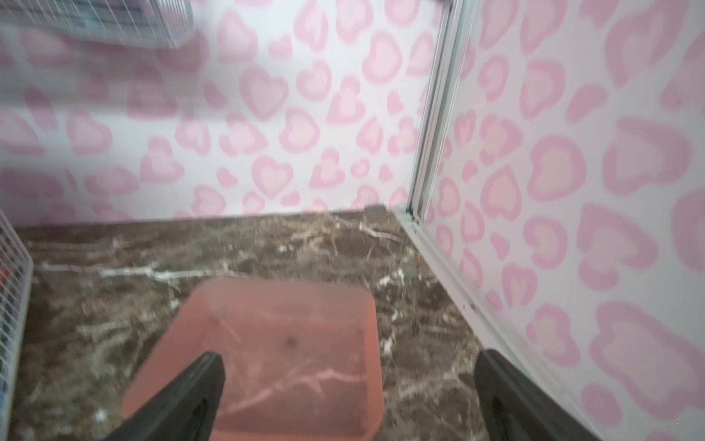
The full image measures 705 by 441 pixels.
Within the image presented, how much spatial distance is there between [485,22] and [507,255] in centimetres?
31.7

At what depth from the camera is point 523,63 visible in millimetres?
333

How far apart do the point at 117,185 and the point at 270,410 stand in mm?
431

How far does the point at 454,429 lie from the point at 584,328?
185 millimetres

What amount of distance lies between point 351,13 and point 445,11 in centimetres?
15.4

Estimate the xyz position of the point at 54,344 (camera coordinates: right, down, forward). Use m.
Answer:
(-0.287, 0.110, 0.245)

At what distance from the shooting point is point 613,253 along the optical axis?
0.259 meters

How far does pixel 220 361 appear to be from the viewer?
94 mm

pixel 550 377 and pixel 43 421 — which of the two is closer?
pixel 43 421

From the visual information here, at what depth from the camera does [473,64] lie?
411 mm

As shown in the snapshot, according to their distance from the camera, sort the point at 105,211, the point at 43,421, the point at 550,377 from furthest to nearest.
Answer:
the point at 105,211 > the point at 550,377 > the point at 43,421

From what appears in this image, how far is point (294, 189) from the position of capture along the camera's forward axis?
1.655 feet

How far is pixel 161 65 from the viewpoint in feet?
1.209

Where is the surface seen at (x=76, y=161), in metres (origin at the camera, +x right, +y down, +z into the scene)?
(-0.429, -0.085, 0.393)

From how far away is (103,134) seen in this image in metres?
0.387

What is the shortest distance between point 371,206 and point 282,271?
23.8cm

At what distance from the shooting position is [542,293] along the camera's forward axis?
1.087 ft

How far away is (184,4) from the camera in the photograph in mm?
313

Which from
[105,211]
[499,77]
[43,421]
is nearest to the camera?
[43,421]

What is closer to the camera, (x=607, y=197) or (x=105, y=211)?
(x=607, y=197)

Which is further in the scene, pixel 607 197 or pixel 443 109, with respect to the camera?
pixel 443 109

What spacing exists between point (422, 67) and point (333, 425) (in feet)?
1.632

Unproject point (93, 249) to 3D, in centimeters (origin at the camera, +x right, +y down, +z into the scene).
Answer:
(-36.2, 3.8, 35.6)
